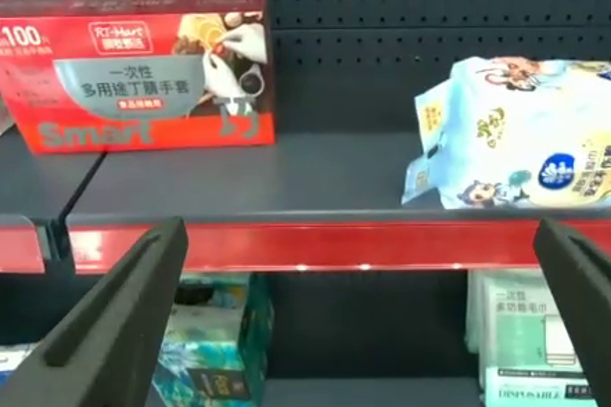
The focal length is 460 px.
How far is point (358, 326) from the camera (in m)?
0.752
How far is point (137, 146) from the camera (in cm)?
42.8
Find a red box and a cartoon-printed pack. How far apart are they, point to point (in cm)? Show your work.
Red box: pixel (122, 71), depth: about 38.2 cm
Cartoon-printed pack: pixel (581, 133), depth: about 30.7 cm
Difference in the image plane: about 35.2 cm
Depth difference = 38.2 - 30.7 = 7.5 cm
Distance = sqrt(difference in the image plane^2 + depth difference^2) = sqrt(35.2^2 + 7.5^2) = 36.0 cm
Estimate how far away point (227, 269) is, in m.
0.369
